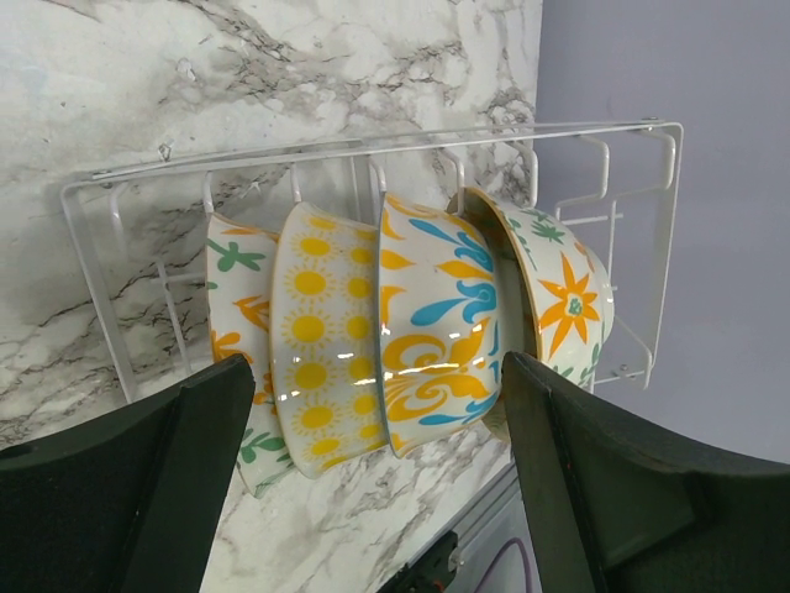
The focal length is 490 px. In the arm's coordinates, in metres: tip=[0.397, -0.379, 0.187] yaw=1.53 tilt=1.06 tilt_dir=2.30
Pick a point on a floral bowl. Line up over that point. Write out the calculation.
Floral bowl: at (440, 314)
Spot straight below the gripper: (324, 349)
Gap right in the picture ≈ 0.033 m
Gap up in the picture ≈ 0.009 m
Picture right, in the arm's axes = (cos(yaw), sin(yaw)) = (cos(1.53), sin(1.53)) = (0.041, 0.999)
Picture up, in the arm's axes = (-sin(yaw), cos(yaw)) = (-0.999, 0.041)
Move = gap right × picture right + gap up × picture up = 0.033 × (0.041, 0.999) + 0.009 × (-0.999, 0.041) = (-0.008, 0.033) m
Target = tip + move = (0.397, -0.379) + (-0.008, 0.033) = (0.389, -0.346) m
Distance to move = √((-0.008)² + 0.033²) = 0.034 m
Lined up before moving (within 0.02 m)? 0.034 ≥ 0.02, so no
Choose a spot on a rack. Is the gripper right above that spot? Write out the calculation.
Rack: at (361, 169)
Spot straight below the gripper: (324, 349)
Gap right in the picture ≈ 0.165 m
Gap up in the picture ≈ 0.067 m
Picture right, in the arm's axes = (cos(yaw), sin(yaw)) = (cos(1.53), sin(1.53)) = (0.041, 0.999)
Picture up, in the arm's axes = (-sin(yaw), cos(yaw)) = (-0.999, 0.041)
Move = gap right × picture right + gap up × picture up = 0.165 × (0.041, 0.999) + 0.067 × (-0.999, 0.041) = (-0.060, 0.168) m
Target = tip + move = (0.397, -0.379) + (-0.060, 0.168) = (0.337, -0.211) m
Distance to move = √((-0.060)² + 0.168²) = 0.178 m
Lined up (within 0.02 m)? 0.178 ≥ 0.02, so no
